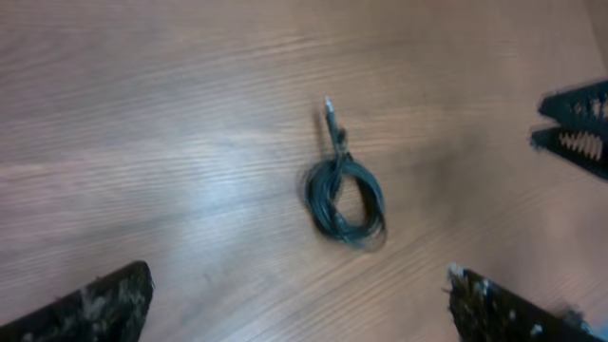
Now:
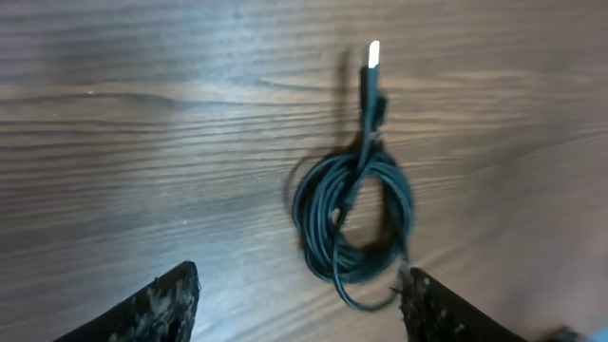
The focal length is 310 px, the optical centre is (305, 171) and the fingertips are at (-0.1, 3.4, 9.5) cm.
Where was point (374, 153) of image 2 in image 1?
[345, 160]
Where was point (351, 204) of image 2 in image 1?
[339, 193]
